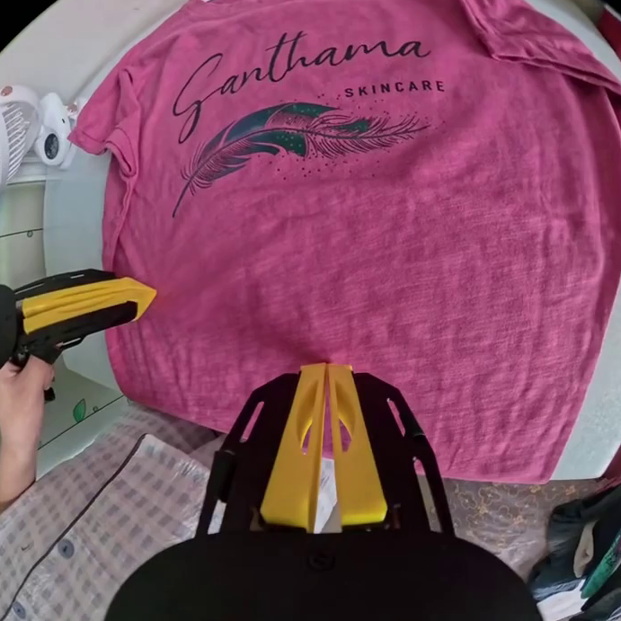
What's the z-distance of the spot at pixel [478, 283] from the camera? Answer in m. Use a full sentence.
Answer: The estimated depth of the spot at pixel [478, 283] from the camera is 0.162 metres.
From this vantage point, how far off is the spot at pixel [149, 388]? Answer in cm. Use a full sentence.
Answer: The camera is separated from the spot at pixel [149, 388] by 32.2 centimetres.
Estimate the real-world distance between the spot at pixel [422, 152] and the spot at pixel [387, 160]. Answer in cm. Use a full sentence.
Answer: distance from the spot at pixel [422, 152] to the spot at pixel [387, 160] is roughly 2.7 centimetres
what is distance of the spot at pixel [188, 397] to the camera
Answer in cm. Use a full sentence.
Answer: The spot at pixel [188, 397] has a depth from the camera of 29.3 centimetres.
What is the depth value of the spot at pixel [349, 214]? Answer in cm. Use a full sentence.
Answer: The spot at pixel [349, 214] is at a depth of 18.9 centimetres.
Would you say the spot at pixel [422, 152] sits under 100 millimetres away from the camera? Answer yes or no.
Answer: No
